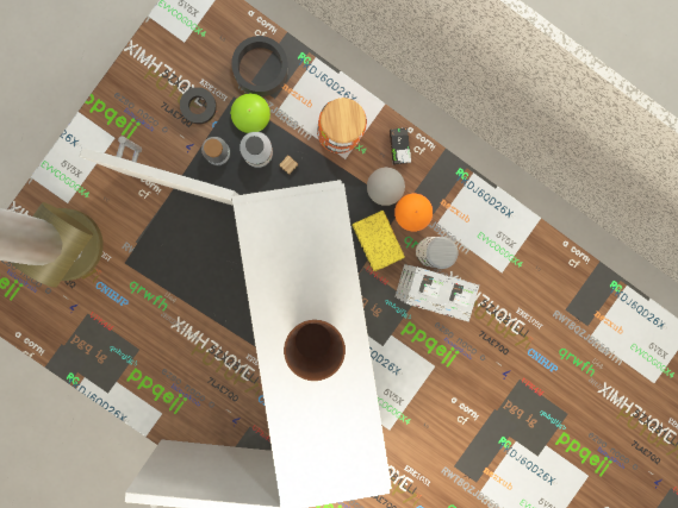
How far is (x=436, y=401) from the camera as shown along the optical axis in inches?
60.47

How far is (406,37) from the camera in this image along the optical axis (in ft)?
6.253

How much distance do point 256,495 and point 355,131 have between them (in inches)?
23.14

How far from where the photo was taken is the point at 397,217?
4.868 feet

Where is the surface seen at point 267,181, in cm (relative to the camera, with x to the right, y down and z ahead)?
(-12.7, -12.9, 151.3)

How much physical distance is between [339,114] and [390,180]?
155 mm

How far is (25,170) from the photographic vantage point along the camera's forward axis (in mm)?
2235

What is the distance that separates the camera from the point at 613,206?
205.5 cm

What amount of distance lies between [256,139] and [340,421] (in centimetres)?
48.5

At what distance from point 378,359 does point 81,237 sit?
0.554m

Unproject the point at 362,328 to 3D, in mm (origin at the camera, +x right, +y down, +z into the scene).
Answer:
(34, 106, 1203)

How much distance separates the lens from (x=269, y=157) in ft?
4.806

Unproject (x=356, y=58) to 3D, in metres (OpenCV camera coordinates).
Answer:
(0.048, -0.522, 2.272)

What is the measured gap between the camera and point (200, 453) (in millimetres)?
1441

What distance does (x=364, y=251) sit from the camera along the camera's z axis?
4.992ft

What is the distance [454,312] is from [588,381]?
35.1cm

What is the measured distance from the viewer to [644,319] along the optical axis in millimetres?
1552
